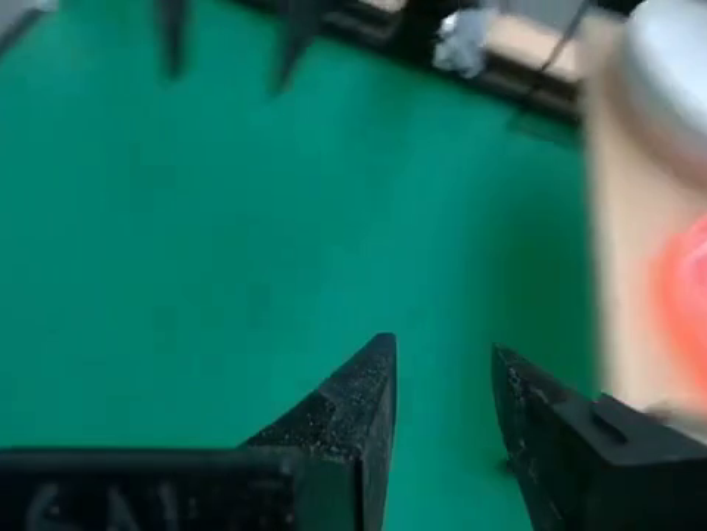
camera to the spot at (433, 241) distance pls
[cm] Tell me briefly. Approximately 45.8 centimetres.
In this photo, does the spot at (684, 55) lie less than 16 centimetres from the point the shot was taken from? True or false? false
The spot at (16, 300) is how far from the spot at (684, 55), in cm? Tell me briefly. 53.1 centimetres or so.
